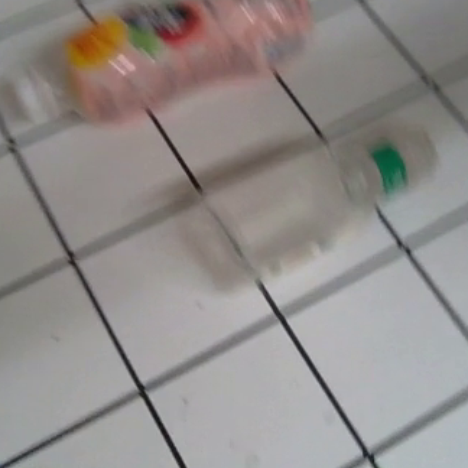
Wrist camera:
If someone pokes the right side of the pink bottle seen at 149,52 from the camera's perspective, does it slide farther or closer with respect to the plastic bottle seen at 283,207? farther
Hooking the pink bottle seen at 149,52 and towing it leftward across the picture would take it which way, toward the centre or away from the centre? away from the centre
